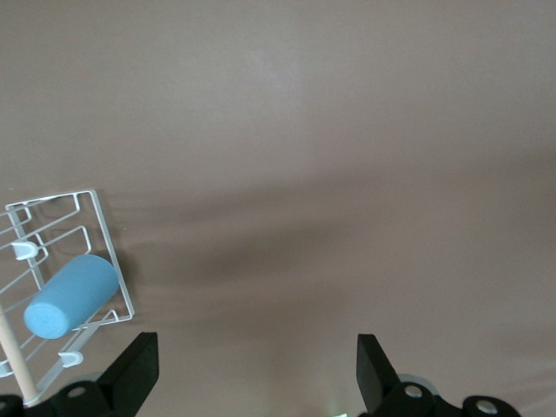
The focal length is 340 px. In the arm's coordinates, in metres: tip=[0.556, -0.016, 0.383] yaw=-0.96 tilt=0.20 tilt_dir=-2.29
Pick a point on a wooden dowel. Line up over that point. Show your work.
Wooden dowel: at (13, 359)
Going straight down, the gripper lands at: (261, 182)
Gap right in the image: about -0.303 m
Gap up in the image: about -0.169 m
Image right, in the arm's axes = (cos(yaw), sin(yaw)) = (cos(-0.96), sin(-0.96)) = (0.574, -0.819)
Image up, in the arm's axes = (-sin(yaw), cos(yaw)) = (0.819, 0.574)
Move = gap right * image right + gap up * image up = -0.303 * (0.574, -0.819) + (-0.169) * (0.819, 0.574) = (-0.312, 0.151) m
New position = tip + move = (0.556, -0.016) + (-0.312, 0.151) = (0.244, 0.135) m
Length of the move = sqrt((-0.312)^2 + 0.151^2) = 0.347 m
Lined up to begin with (within 0.02 m)? 0.347 >= 0.02, so no
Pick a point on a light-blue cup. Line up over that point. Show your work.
Light-blue cup: at (72, 294)
Going straight down, the gripper lands at: (261, 182)
Gap right in the image: about -0.252 m
Gap up in the image: about -0.116 m
Image right, in the arm's axes = (cos(yaw), sin(yaw)) = (cos(-0.96), sin(-0.96)) = (0.574, -0.819)
Image up, in the arm's axes = (-sin(yaw), cos(yaw)) = (0.819, 0.574)
Move = gap right * image right + gap up * image up = -0.252 * (0.574, -0.819) + (-0.116) * (0.819, 0.574) = (-0.240, 0.140) m
New position = tip + move = (0.556, -0.016) + (-0.240, 0.140) = (0.316, 0.124) m
Length of the move = sqrt((-0.240)^2 + 0.140^2) = 0.278 m
Lined up to begin with (within 0.02 m)? 0.278 >= 0.02, so no
